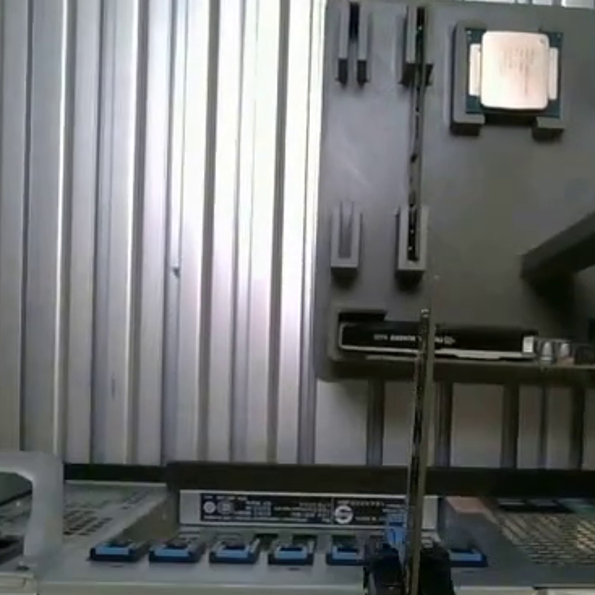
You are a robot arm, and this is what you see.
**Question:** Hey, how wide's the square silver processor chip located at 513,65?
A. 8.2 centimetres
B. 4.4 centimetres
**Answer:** B

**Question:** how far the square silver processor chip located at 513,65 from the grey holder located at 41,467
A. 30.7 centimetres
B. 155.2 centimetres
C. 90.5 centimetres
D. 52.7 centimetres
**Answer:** A

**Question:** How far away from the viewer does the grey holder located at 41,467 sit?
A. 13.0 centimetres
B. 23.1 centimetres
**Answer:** B

